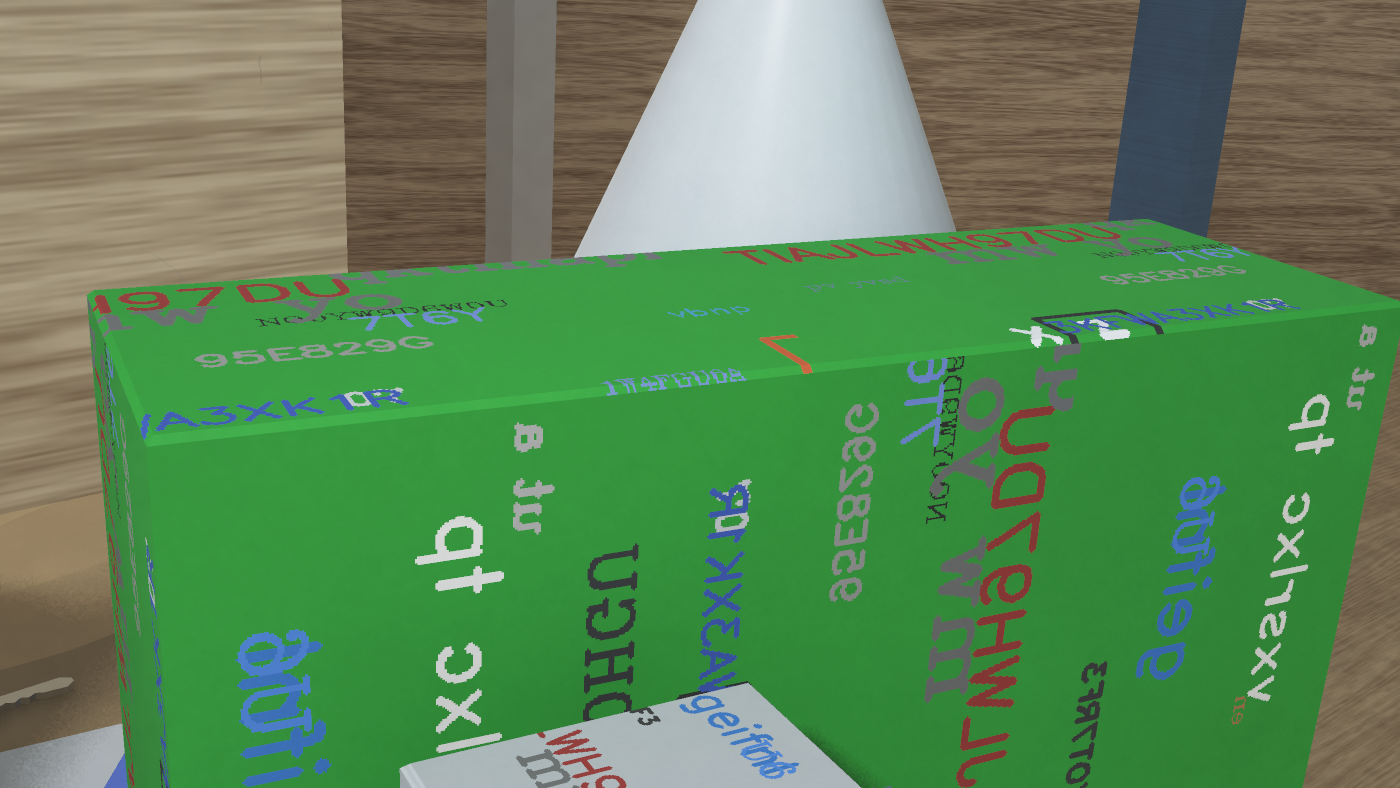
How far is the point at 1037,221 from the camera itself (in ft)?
10.90

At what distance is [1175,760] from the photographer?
22.6 cm

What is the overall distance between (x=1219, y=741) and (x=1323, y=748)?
5.363ft

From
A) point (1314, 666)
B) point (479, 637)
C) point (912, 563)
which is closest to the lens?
point (479, 637)

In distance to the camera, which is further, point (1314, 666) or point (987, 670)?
point (1314, 666)

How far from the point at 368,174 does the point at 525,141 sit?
972mm

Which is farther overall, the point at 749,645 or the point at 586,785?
the point at 749,645

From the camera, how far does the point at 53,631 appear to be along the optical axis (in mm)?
517

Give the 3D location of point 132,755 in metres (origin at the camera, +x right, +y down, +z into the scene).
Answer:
(-0.073, 0.047, 0.197)

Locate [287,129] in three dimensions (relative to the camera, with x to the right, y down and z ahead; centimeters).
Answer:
(-21.2, -13.6, 78.2)

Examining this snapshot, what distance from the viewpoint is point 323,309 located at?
0.18 metres

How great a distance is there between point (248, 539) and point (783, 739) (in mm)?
56

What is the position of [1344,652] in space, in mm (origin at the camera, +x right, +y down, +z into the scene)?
(813, 326, 1921)

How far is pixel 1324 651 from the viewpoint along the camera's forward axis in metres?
0.23

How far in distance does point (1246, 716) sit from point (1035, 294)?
7.6 centimetres

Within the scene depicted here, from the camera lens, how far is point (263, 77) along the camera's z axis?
0.77m

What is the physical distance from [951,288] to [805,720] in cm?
6.2

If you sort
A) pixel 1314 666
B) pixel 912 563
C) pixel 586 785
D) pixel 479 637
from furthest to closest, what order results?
pixel 1314 666 → pixel 912 563 → pixel 479 637 → pixel 586 785

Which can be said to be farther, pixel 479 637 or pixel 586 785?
pixel 479 637

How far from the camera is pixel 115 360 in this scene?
0.539 ft

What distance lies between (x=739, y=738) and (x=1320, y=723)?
5.866ft

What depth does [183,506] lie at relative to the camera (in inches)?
5.75

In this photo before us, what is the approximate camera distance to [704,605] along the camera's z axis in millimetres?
178
